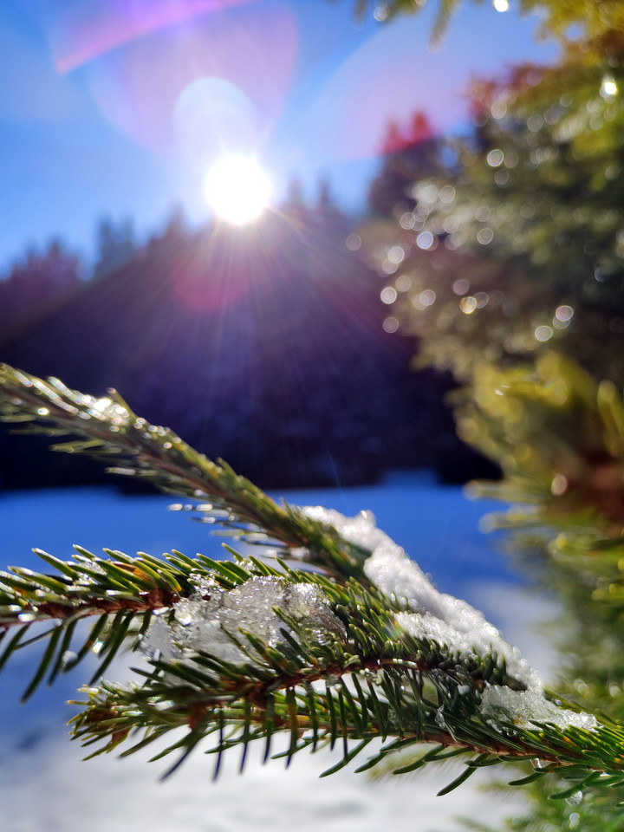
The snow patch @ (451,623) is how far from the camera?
Maybe 177 millimeters.
